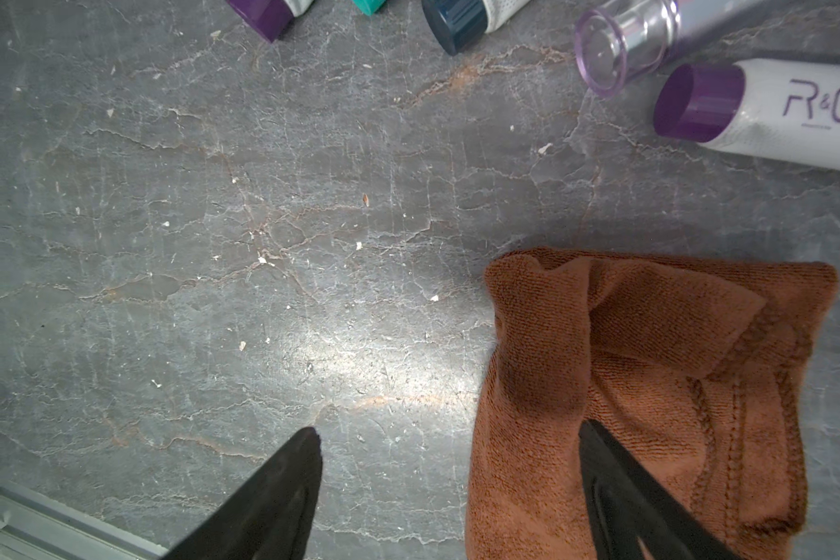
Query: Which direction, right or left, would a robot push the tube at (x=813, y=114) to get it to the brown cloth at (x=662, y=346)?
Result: left
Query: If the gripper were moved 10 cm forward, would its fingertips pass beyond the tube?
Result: yes
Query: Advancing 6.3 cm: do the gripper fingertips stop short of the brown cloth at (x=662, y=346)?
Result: no
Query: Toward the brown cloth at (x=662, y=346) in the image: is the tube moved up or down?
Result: down
